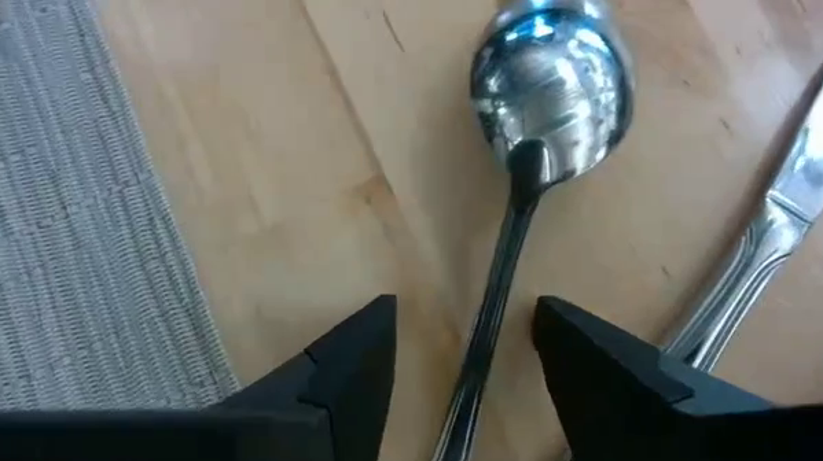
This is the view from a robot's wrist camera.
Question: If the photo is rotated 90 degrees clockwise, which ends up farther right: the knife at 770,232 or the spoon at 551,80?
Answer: The spoon.

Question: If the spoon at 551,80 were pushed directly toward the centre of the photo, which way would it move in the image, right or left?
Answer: Left.

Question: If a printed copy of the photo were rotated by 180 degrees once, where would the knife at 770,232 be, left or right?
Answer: Left.

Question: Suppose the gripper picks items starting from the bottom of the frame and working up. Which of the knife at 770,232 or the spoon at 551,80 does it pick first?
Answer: The knife.

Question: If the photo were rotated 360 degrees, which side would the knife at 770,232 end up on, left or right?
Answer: Right.

